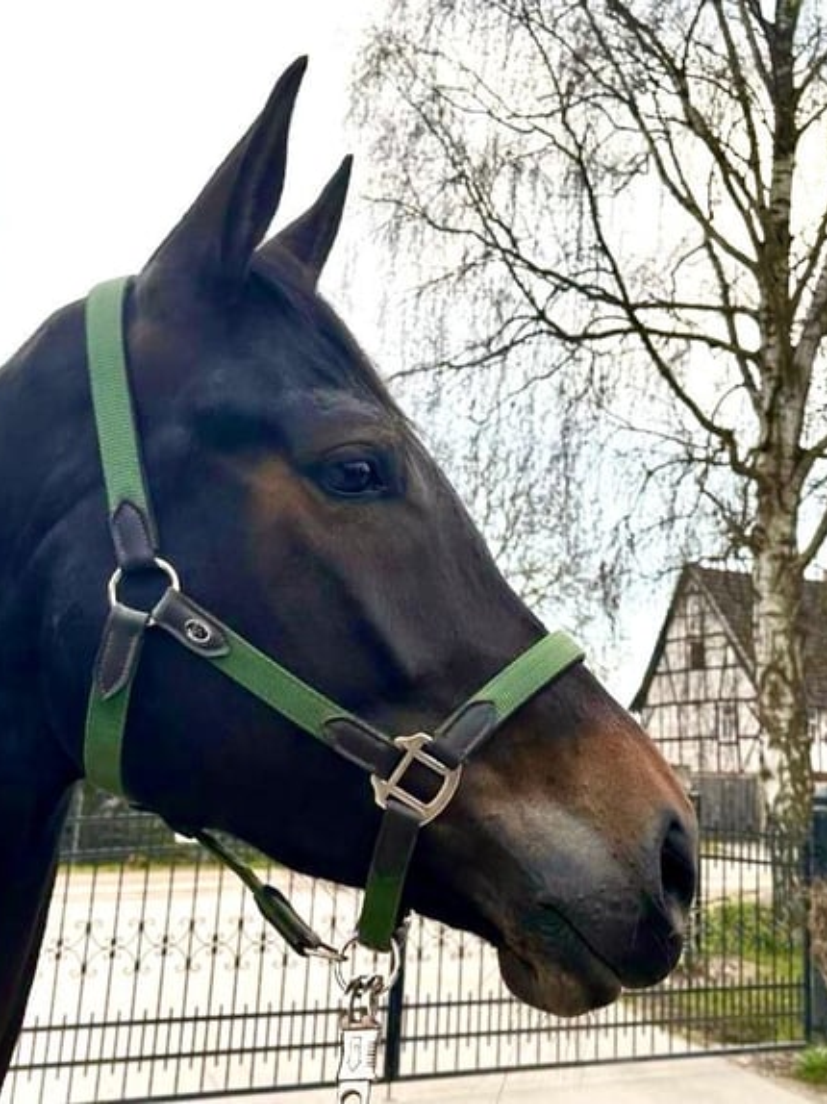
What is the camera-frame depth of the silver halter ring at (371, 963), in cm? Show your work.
Edge pixels: (330, 964), (403, 964)
Physical span across the line of sight ≈ 6.7 cm
Span in pixels = 403 - 330 = 73 px
Focal length ≈ 1000 px
Depth = focal length · physical span / span in pixels = 1000 · 6.7 / 73 = 91.8 cm
